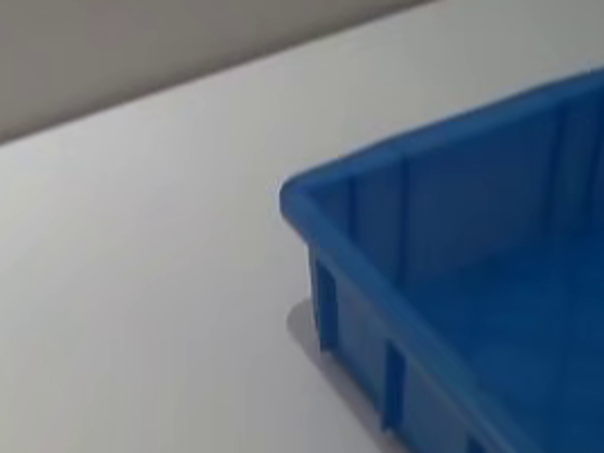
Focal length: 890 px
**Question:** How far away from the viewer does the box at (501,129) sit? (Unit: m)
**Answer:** 0.357 metres

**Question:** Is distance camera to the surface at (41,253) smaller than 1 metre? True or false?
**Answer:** true

